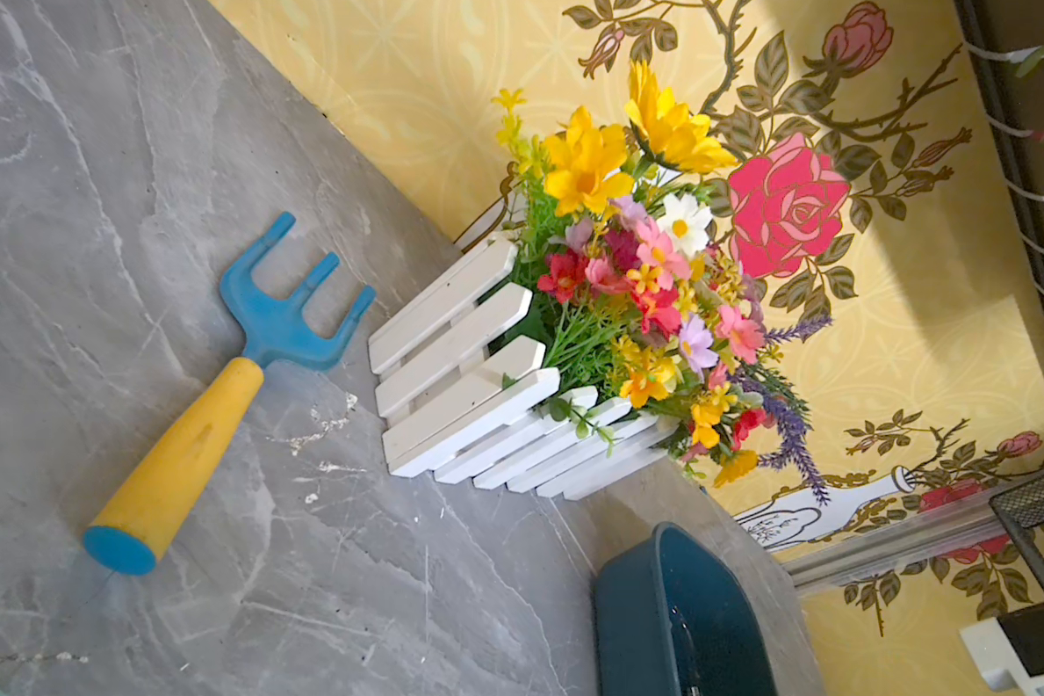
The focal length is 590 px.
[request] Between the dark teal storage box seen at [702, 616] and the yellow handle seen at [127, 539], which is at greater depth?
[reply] The dark teal storage box is further.
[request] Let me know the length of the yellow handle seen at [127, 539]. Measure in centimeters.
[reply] Somewhere around 10.0 cm.
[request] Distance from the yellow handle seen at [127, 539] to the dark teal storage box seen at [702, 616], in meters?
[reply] approx 0.451 m
